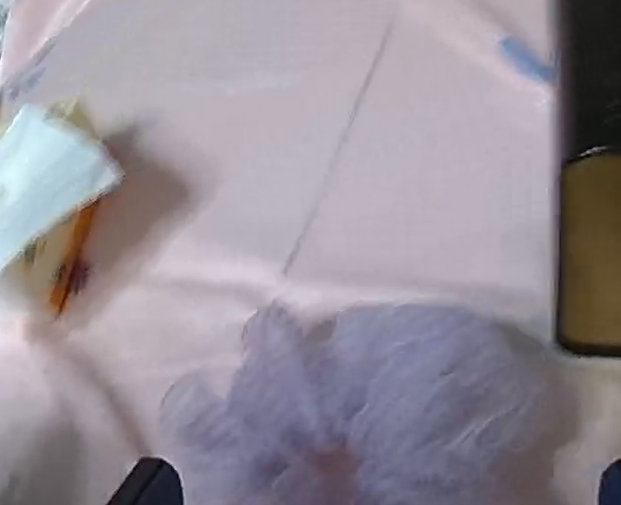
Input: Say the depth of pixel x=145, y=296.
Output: 26.0 centimeters
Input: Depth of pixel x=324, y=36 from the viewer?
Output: 34.6 centimeters
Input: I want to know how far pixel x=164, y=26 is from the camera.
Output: 43.4 centimeters
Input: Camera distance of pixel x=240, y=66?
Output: 35.5 centimeters
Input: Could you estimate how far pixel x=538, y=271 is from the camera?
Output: 20.0 centimeters
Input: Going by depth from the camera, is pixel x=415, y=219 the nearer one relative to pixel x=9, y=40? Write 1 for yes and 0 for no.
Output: 1
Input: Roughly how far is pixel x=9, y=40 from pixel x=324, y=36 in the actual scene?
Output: 49.2 centimeters
